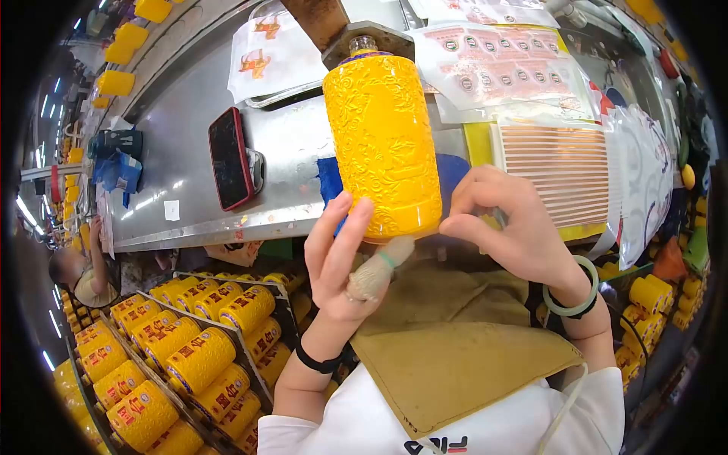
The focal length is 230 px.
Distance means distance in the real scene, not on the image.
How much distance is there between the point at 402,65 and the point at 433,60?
14.2 centimetres

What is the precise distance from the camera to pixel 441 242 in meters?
0.286

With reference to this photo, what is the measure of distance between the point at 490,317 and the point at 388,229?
0.274 m

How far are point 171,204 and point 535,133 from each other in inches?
27.09

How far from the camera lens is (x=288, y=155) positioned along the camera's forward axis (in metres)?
0.319

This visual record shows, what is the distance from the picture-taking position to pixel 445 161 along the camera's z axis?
0.252 metres

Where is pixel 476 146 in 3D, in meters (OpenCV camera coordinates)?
(0.135, -0.094, 0.267)

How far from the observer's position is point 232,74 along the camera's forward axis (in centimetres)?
30.3

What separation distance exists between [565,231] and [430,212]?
0.242 metres

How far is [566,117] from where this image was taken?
22.4cm

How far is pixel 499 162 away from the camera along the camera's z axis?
9.73 inches

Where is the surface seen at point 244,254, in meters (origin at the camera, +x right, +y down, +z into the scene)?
(-0.396, 0.107, 0.645)

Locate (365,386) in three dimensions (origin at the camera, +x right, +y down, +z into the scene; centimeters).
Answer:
(-0.6, 17.0, 19.5)

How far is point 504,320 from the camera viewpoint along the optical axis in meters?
0.321

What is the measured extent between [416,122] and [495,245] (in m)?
0.116

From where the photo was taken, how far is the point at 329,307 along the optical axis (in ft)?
0.610

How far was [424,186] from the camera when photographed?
0.594 feet
